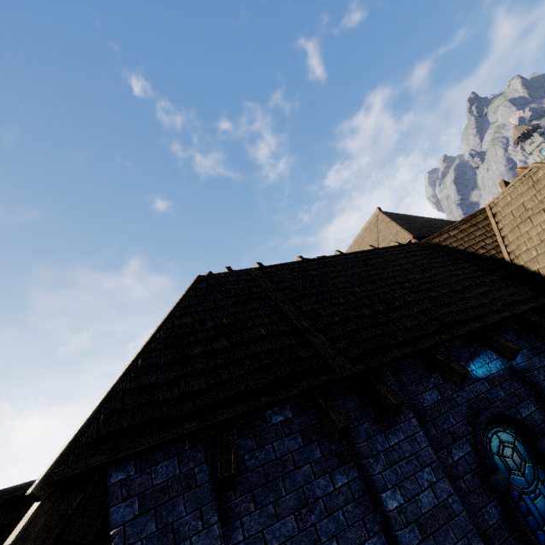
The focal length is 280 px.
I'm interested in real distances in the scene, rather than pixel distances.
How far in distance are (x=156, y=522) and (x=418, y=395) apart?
394 centimetres

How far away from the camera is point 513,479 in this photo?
161 inches

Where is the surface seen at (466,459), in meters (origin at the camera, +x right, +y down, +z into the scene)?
(2.86, 2.76, 4.07)

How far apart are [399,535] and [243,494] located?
1.88 metres

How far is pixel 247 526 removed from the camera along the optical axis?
3.08 m

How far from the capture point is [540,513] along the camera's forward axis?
3.92 metres

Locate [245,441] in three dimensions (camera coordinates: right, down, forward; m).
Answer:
(-0.35, 2.16, 3.53)

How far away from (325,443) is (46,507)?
301 centimetres

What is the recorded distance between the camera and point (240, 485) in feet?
10.7

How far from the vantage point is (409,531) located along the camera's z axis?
324 cm

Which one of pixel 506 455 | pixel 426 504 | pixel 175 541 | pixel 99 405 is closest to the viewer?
pixel 175 541

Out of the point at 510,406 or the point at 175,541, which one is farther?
the point at 510,406

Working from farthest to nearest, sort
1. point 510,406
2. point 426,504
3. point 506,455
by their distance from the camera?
point 510,406 → point 506,455 → point 426,504

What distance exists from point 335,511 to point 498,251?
300 inches

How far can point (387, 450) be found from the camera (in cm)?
368

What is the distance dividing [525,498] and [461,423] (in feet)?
3.82

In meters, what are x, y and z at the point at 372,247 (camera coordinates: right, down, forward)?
(3.27, -0.83, 8.97)

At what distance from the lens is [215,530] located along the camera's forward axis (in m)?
2.85

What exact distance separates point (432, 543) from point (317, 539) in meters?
1.36

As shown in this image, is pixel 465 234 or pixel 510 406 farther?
pixel 465 234

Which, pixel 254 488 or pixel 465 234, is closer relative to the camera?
pixel 254 488

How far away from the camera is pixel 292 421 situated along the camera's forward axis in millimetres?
3792

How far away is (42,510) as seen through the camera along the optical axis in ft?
7.85
